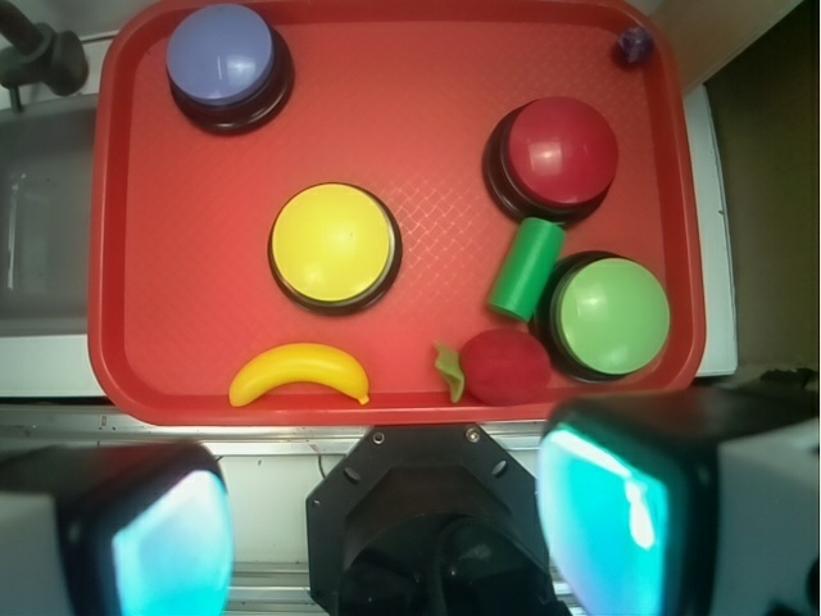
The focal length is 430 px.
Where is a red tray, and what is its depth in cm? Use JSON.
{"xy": [423, 51], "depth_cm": 29.2}
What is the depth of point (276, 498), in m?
0.28
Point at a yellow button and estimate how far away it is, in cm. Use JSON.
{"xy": [334, 244], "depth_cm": 24.8}
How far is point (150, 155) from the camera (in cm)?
28.5
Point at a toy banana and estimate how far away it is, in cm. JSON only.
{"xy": [298, 372], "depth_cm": 25.9}
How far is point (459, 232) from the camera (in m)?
0.29
